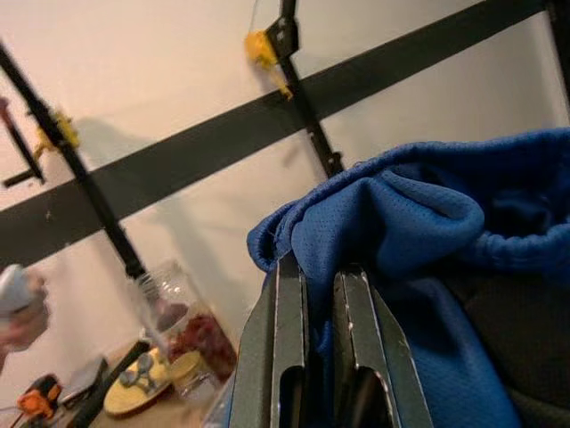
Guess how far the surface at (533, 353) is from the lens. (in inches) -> ~3.4 in
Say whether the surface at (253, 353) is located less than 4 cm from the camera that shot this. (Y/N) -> N
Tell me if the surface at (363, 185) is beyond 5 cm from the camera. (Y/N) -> Y
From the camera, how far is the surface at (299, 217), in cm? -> ~10.0 cm
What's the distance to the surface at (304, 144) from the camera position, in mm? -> ~849 mm
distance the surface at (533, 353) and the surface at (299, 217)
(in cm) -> ~6.6 cm
